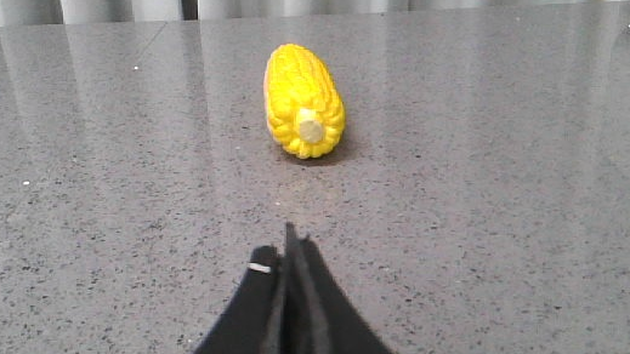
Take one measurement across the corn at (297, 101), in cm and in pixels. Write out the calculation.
Physical size ≈ 4.8 cm
Edge pixels: (265, 105), (340, 96)
Size in the image = √((340 − 265)² + (105 − 96)²) = 76 px
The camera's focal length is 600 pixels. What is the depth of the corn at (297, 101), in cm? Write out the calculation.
Distance from the camera = focal length × physical size / size in the image = 600 × 4.8 / 76 = 37.9 cm
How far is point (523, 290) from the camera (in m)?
0.255
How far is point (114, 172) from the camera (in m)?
0.374
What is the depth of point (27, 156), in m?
0.401
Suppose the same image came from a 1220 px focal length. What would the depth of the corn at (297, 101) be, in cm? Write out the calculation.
Distance from the camera = focal length × physical size / size in the image = 1220 × 4.8 / 76 = 77.1 cm
